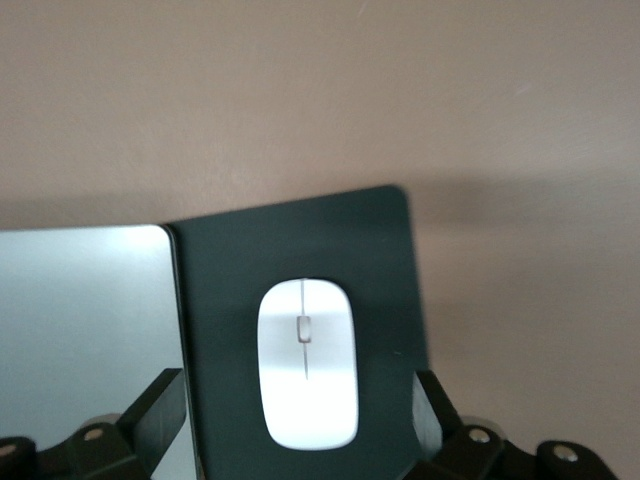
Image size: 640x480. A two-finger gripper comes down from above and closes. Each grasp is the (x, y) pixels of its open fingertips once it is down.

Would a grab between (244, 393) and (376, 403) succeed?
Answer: Yes

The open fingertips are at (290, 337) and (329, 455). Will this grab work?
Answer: No

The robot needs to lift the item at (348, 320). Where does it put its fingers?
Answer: [[243, 364], [372, 361]]

